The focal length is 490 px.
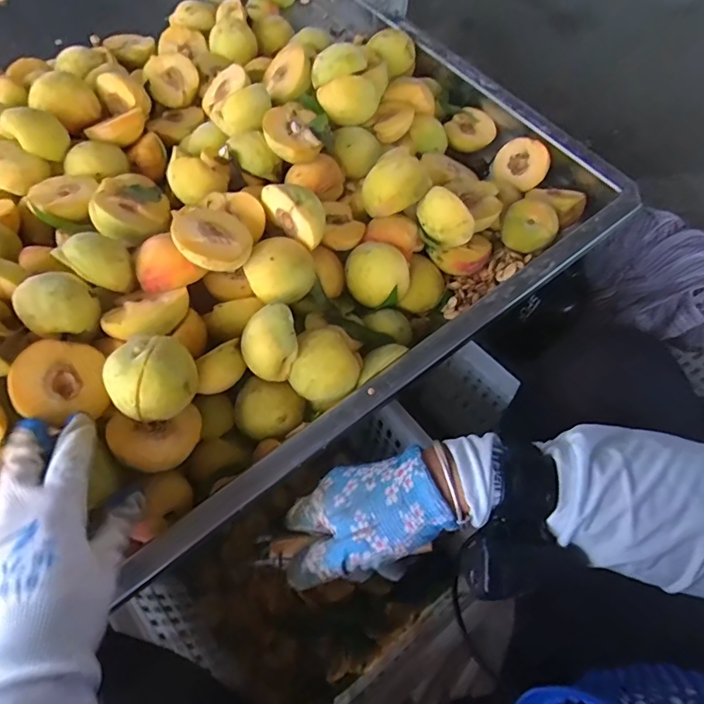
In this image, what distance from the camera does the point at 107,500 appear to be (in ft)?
1.108

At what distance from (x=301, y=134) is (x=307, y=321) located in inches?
7.21

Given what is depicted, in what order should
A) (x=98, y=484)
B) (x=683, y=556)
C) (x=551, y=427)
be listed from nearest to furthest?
(x=683, y=556), (x=98, y=484), (x=551, y=427)

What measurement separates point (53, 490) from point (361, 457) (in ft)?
1.936

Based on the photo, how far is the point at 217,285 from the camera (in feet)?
1.412

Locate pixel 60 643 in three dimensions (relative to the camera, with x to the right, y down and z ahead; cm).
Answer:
(-14.8, 14.8, 25.1)

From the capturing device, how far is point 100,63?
0.587m

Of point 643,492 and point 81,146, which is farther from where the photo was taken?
point 81,146

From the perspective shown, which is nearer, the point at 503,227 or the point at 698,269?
the point at 503,227

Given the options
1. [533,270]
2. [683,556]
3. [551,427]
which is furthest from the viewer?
[551,427]

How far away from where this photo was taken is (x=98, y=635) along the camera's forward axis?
0.896 ft

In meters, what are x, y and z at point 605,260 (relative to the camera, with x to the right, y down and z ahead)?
(0.371, -0.134, 0.720)

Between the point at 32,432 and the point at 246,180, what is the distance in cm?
29.7

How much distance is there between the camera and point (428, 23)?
4.984ft

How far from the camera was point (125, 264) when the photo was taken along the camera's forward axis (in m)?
0.404

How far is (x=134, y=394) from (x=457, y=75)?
0.525m

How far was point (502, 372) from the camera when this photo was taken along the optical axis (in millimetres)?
611

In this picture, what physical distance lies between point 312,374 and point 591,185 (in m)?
0.376

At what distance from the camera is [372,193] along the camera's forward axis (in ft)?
1.541

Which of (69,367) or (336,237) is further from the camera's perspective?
(336,237)

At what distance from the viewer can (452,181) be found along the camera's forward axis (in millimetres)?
518

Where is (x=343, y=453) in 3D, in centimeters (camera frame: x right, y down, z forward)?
(-1.5, 16.5, 80.2)

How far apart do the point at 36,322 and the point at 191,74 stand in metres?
0.371
